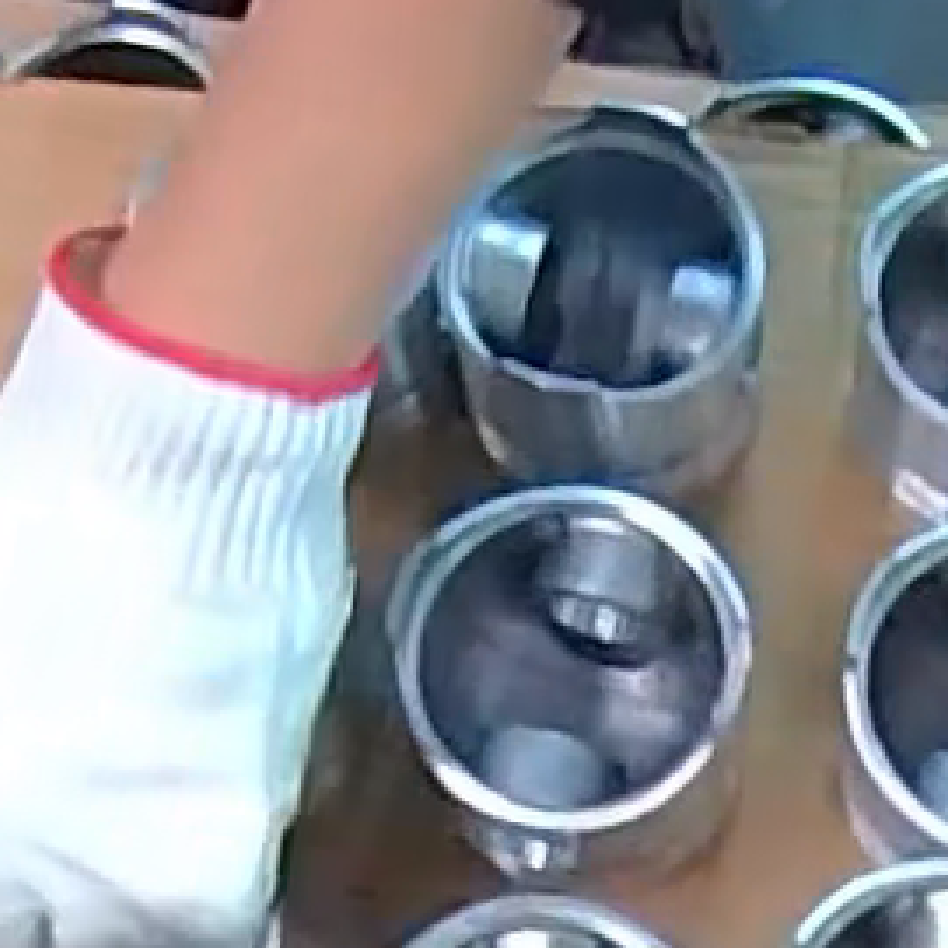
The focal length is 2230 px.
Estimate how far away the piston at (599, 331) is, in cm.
54.4
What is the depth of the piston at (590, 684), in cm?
50.8
